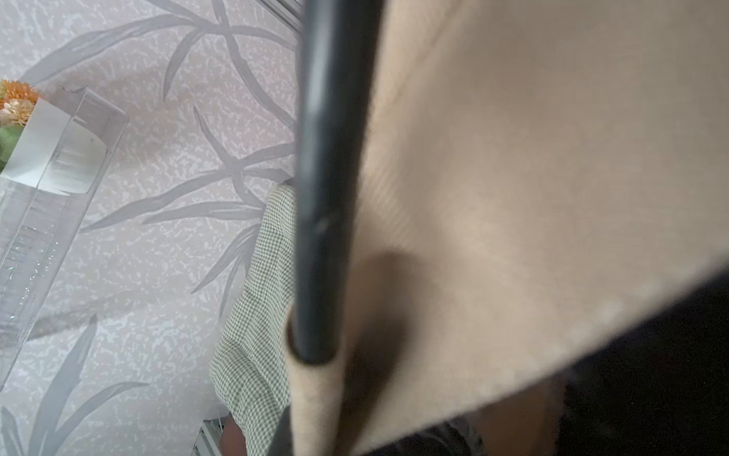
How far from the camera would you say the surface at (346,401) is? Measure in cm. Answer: 8.1cm
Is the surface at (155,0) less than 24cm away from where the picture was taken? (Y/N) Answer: N
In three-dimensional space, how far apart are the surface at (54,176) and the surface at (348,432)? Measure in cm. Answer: 45.7cm
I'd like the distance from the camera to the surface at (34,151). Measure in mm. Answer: 333mm
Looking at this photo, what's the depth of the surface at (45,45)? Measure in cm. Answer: 41.3cm
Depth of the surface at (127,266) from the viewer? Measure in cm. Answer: 51.8cm
